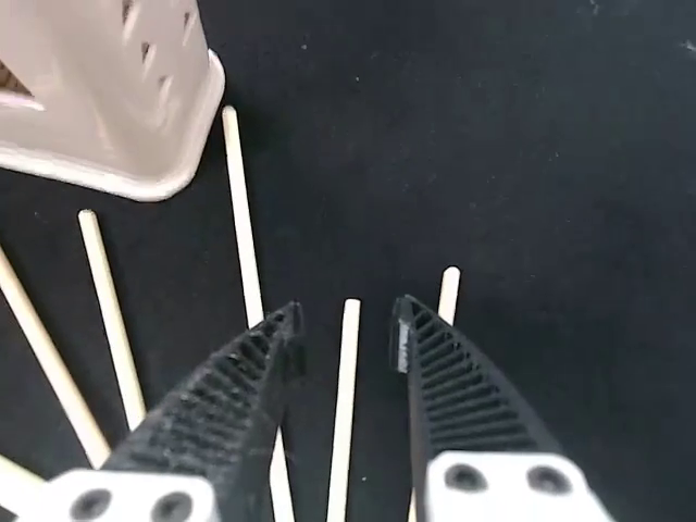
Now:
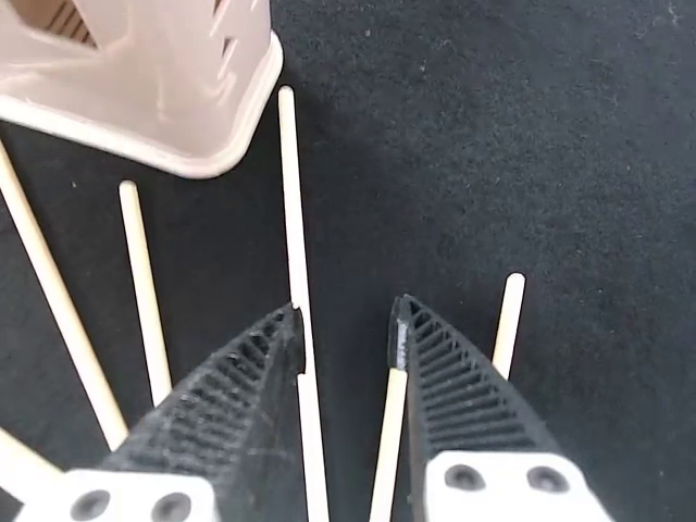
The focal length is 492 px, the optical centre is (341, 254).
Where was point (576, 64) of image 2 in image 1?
[506, 60]
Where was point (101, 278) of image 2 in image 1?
[68, 302]
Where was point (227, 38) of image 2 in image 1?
[162, 78]
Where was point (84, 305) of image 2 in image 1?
[54, 328]
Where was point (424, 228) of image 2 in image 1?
[369, 230]
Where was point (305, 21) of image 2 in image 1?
[244, 37]
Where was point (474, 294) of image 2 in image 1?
[418, 287]
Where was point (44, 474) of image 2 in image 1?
[28, 485]
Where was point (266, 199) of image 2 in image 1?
[219, 214]
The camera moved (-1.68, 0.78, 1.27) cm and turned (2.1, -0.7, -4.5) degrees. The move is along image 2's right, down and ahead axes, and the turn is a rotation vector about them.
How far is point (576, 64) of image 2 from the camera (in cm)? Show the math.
In image 1: (506, 60)
Lens distortion: small
Corrected for the turn = (506, 60) rotated by (-2.1, 0.7, 4.5) degrees = (524, 93)
Disparity in x = 524 - 576 = -52 px
Pixels from centre = 524 - 341 = 183 px
Depth = (focal length * move right - pixels from centre * move ahead) / disparity = (492 * (-1.68) - 183 * 1.27) / (-52) = (-826.56 - 232.41) / (-52) = -1058.97 / (-52) = 20.4 cm
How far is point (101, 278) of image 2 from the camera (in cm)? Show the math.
In image 1: (68, 302)
Lens distortion: small
Corrected for the turn = (68, 302) rotated by (-2.1, 0.7, 4.5) degrees = (71, 299)
Disparity in x = 71 - 101 = -30 px
Pixels from centre = 71 - 341 = -270 px
Depth = (focal length * move right - pixels from centre * move ahead) / disparity = (492 * (-1.68) - (-270) * 1.27) / (-30) = (-826.56 - (-342.9)) / (-30) = -483.66 / (-30) = 16.1 cm
